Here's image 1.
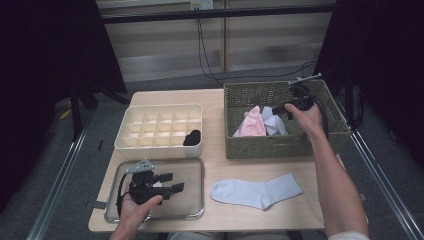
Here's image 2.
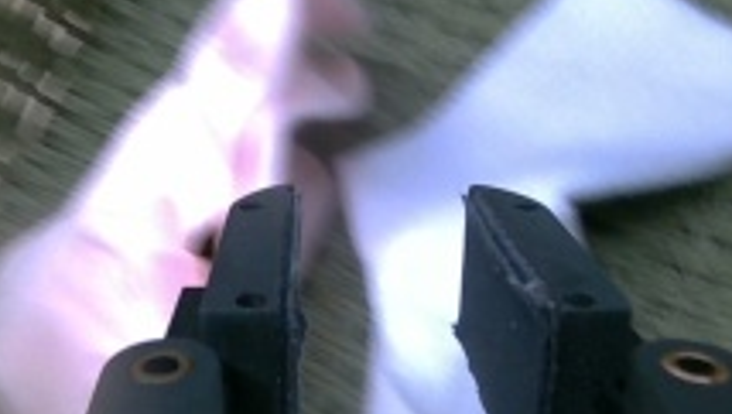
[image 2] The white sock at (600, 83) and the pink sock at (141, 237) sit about 13 centimetres from each other.
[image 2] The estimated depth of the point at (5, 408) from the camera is 18 centimetres.
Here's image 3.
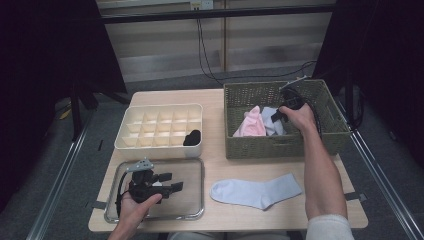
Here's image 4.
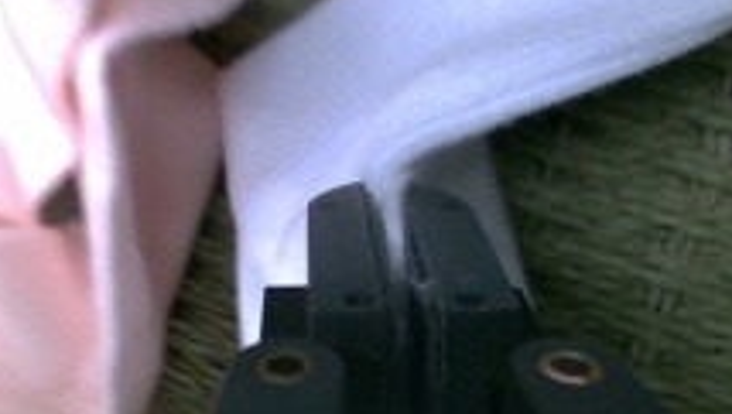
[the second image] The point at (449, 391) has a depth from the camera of 18 centimetres.
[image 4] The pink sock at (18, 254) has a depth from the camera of 13 centimetres.
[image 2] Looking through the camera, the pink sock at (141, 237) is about 18 centimetres away.
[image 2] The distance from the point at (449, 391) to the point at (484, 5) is 11 centimetres.
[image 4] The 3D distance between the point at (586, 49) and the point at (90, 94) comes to 7 centimetres.
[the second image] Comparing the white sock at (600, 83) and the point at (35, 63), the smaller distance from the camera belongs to the white sock at (600, 83).
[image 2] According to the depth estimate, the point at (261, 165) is 17 centimetres from the camera.
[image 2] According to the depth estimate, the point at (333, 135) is 22 centimetres from the camera.
